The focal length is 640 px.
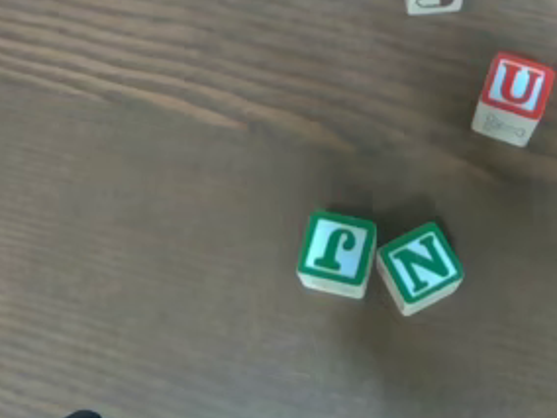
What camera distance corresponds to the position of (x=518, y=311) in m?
0.287

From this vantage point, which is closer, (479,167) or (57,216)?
(479,167)

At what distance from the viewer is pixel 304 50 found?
348mm

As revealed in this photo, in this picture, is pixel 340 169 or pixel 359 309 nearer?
pixel 359 309

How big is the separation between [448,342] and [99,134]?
8.14 inches

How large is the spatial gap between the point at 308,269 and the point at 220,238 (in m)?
0.060

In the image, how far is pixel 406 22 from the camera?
34.5 cm

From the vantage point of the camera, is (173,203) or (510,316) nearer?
(510,316)

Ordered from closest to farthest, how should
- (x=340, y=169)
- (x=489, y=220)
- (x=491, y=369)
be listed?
(x=491, y=369)
(x=489, y=220)
(x=340, y=169)

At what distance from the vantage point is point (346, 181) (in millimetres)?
321

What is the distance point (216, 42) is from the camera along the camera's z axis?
358 millimetres

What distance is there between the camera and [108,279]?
1.058 ft

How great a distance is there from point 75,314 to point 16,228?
0.183 ft

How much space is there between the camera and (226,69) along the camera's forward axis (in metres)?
0.351

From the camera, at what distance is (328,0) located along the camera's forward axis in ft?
1.170

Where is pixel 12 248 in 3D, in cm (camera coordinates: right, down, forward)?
(-12.8, 2.0, 33.5)

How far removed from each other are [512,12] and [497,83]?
0.070 meters

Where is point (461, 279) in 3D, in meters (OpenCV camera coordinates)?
(0.088, 0.034, 0.296)

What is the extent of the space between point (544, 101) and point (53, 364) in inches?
10.26

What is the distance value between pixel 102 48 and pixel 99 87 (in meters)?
0.024

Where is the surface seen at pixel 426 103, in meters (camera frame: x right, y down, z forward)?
(0.078, -0.056, 0.328)

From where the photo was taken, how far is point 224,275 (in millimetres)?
314

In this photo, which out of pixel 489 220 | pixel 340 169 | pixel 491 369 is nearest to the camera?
pixel 491 369
